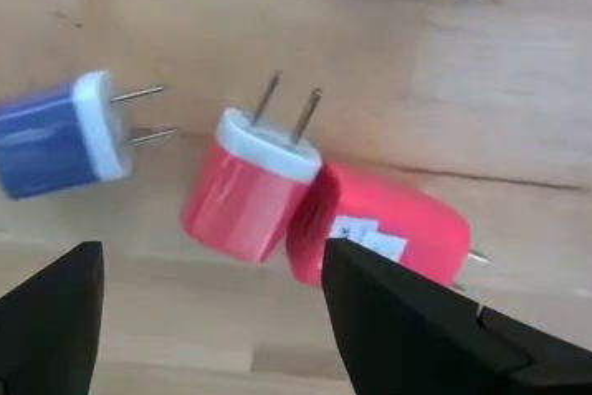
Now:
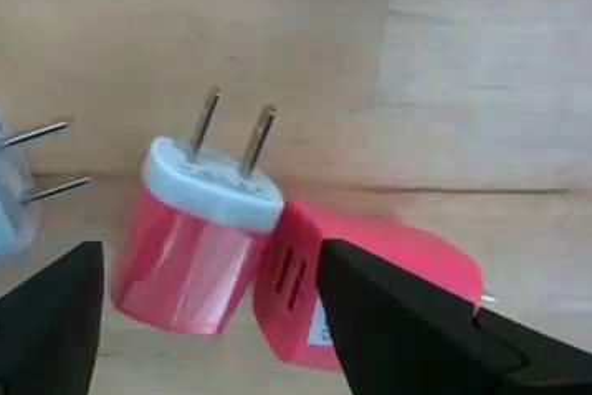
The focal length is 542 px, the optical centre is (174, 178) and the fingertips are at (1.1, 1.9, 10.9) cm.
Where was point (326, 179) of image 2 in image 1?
[366, 154]
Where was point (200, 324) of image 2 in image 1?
[249, 252]
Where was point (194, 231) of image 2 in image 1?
[250, 177]
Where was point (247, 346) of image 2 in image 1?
[284, 283]
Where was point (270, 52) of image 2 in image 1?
[324, 47]
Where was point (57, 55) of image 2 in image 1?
[160, 37]
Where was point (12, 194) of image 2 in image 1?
[118, 137]
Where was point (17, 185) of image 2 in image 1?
[121, 132]
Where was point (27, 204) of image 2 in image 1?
[128, 145]
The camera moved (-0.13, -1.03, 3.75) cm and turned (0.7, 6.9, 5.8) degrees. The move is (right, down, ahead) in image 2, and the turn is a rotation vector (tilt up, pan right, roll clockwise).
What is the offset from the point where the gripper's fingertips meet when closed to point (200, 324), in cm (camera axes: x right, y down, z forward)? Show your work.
Same point in image 1: (249, 252)
Lens distortion: small
Without the rotation = (249, 252) rotated by (-0.7, -6.9, -5.8) degrees = (191, 253)
Disparity in y = 253 − 324 = -71 px
Pixels from centre = 253 − 178 = 75 px
Depth = (focal length × move down − pixels from centre × move ahead) ÷ disparity = (542 × (-1.03) − 75 × 3.75) ÷ (-71) = (-558.26 − 281.25) ÷ (-71) = -839.51 ÷ (-71) = 11.8 cm
Right of the camera = (x − centre x) × depth ÷ focal length = (200 − 174) × 11.8 ÷ 542 = 0.6 cm
Down from the camera = (y − centre y) × depth ÷ focal length = (324 − 178) × 11.8 ÷ 542 = 3.2 cm
From the fingertips = (right, down, depth) − fingertips = (0.6, 3.2, 11.8) − (1.1, 1.9, 10.9) = (-0.5, 1.3, 0.9) cm
Would closing now pinch that exact spot? maybe
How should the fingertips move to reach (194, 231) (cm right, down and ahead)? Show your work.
Same point in image 1: (250, 177)
Lens distortion: small
Without the rotation = (250, 177) rotated by (-0.7, -6.9, -5.8) degrees = (184, 179)
Disparity in y = 179 − 231 = -52 px
Pixels from centre = 179 − 178 = 1 px
Depth = (focal length × move down − pixels from centre × move ahead) ÷ disparity = (542 × (-1.03) − 1 × 3.75) ÷ (-52) = (-558.26 − 3.75) ÷ (-52) = -562.01 ÷ (-52) = 10.8 cm
Right of the camera = (x − centre x) × depth ÷ focal length = (194 − 174) × 10.8 ÷ 542 = 0.4 cm
Down from the camera = (y − centre y) × depth ÷ focal length = (231 − 178) × 10.8 ÷ 542 = 1.1 cm
From the fingertips = (right, down, depth) − fingertips = (0.4, 1.1, 10.8) − (1.1, 1.9, 10.9) = (-0.7, -0.8, -0.1) cm
Would closing now pinch that exact spot? yes
